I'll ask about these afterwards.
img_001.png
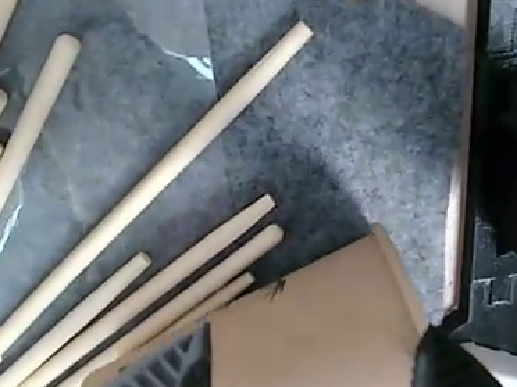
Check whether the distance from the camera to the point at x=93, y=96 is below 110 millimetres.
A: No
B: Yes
A: No
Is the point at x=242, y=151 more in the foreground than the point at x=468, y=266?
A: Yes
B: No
A: Yes
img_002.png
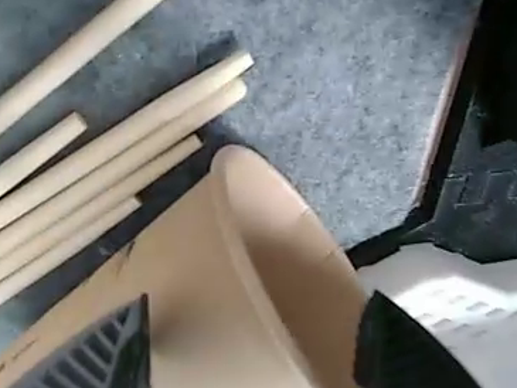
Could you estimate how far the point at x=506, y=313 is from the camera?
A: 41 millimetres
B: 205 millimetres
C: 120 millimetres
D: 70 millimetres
B: 205 millimetres
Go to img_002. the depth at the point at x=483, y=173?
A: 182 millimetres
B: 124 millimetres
A: 182 millimetres
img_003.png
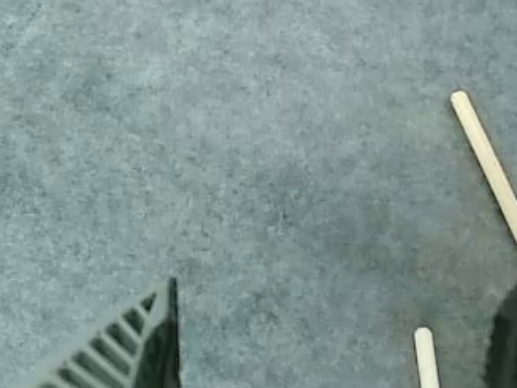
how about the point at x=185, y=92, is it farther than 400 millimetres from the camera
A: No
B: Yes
A: No
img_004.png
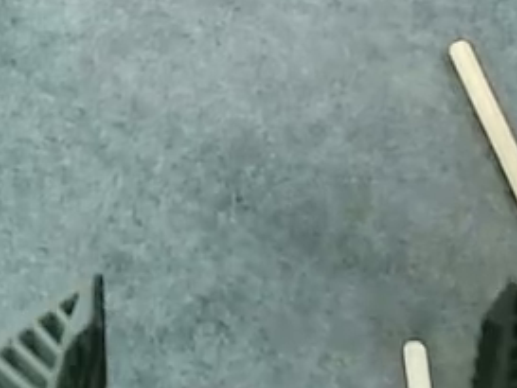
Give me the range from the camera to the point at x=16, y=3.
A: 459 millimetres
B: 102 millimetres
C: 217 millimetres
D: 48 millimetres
C: 217 millimetres
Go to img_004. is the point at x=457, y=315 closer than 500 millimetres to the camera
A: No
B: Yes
B: Yes
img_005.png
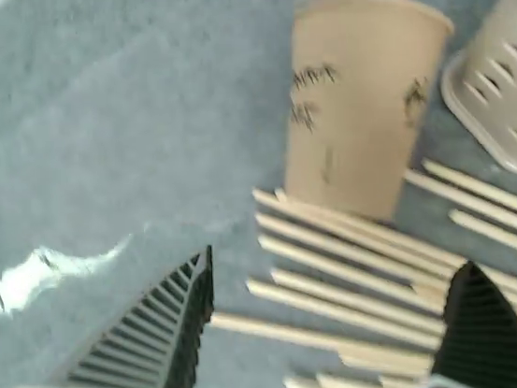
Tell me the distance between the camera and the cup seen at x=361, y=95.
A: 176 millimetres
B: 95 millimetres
A: 176 millimetres
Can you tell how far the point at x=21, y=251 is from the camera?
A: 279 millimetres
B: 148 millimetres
A: 279 millimetres
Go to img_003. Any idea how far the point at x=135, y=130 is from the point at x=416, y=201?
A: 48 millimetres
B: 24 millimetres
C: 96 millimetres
C: 96 millimetres
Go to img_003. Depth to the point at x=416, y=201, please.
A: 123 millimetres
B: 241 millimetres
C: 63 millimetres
B: 241 millimetres
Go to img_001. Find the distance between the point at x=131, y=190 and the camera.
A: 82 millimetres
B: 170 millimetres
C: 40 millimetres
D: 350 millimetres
B: 170 millimetres
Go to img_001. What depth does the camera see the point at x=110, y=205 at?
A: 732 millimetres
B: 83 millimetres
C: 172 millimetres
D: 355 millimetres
C: 172 millimetres
